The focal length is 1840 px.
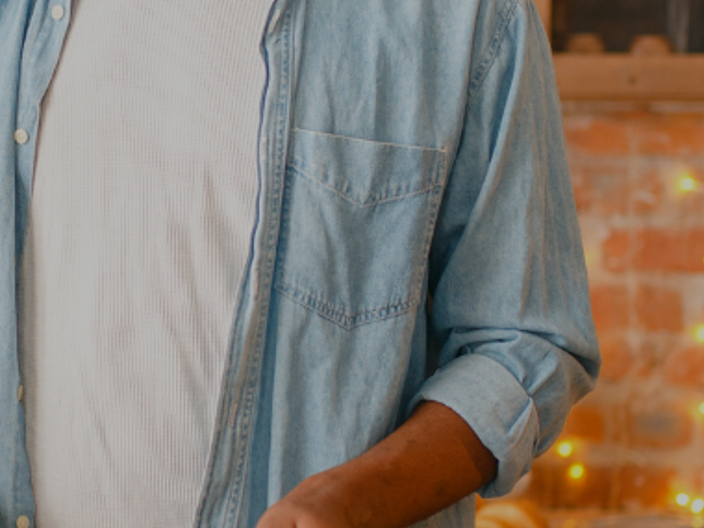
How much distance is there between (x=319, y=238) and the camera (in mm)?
1340

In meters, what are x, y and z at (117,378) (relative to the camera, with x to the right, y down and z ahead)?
(-0.17, 0.08, 1.32)

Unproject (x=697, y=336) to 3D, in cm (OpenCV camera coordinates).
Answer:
(53, 11, 302)

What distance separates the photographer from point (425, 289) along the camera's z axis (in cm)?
140

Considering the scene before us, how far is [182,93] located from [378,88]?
5.7 inches

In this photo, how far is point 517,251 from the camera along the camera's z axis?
137 centimetres

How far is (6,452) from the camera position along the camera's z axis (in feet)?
4.37

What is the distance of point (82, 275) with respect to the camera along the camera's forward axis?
4.35ft

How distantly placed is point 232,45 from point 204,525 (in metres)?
0.35

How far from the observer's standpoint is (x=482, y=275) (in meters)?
1.38

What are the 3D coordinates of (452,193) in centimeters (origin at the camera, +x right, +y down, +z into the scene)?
(7, -5, 141)

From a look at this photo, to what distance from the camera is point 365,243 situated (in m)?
1.36

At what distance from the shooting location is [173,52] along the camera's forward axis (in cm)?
137

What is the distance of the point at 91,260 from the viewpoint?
1.33 m
